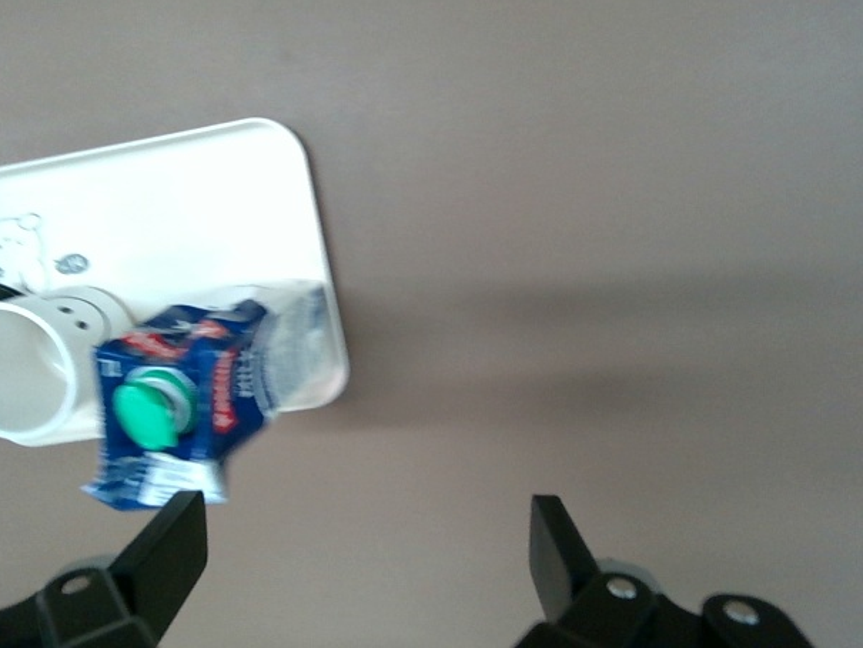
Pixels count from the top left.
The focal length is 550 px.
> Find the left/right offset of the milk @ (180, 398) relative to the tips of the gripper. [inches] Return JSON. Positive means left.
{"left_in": 3.5}
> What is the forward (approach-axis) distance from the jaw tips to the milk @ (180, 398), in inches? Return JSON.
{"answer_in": 3.2}
